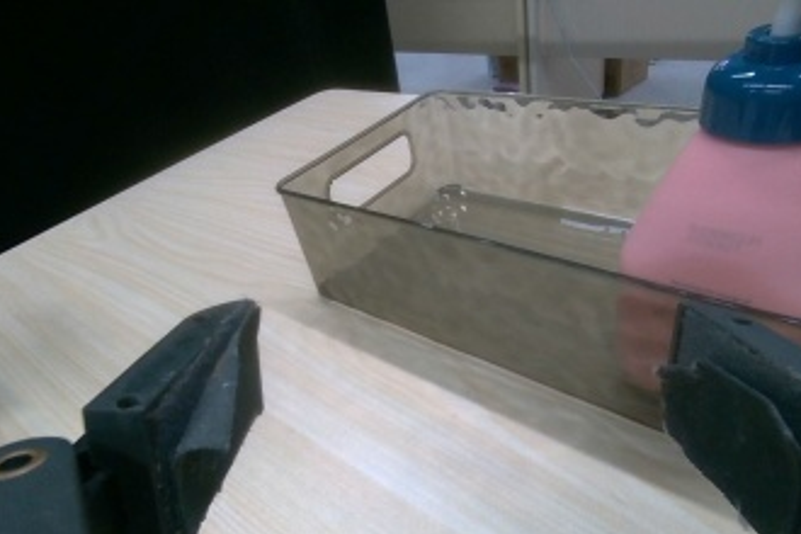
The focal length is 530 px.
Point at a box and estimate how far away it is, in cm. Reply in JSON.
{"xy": [464, 212], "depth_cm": 38.0}
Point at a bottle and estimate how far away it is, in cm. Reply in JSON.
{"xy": [743, 236], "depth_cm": 16.1}
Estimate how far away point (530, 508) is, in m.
0.203
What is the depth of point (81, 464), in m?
0.064
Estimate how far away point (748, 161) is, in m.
0.157
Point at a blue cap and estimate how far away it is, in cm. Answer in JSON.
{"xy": [775, 95], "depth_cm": 14.7}
